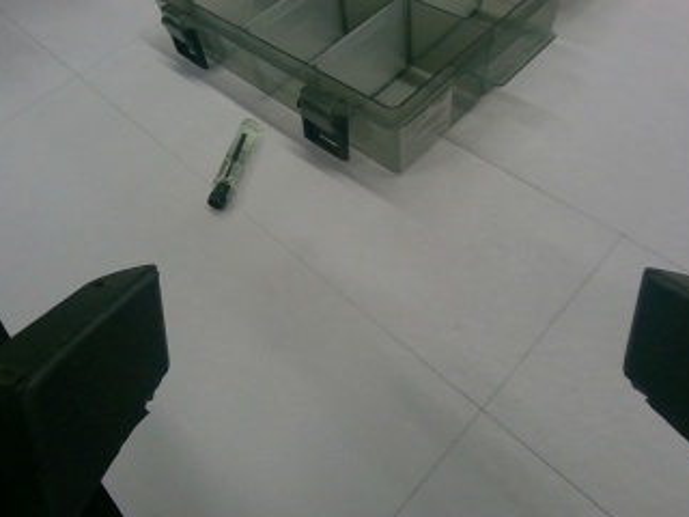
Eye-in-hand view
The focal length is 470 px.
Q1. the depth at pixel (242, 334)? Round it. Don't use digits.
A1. nineteen centimetres

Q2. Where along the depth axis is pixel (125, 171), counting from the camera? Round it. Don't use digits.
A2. twenty-five centimetres

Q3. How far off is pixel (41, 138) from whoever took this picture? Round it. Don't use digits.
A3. twenty-seven centimetres

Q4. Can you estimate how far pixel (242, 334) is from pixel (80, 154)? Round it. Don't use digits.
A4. fifteen centimetres

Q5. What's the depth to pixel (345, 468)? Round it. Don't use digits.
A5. sixteen centimetres

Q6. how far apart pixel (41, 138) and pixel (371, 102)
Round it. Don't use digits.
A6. twenty centimetres

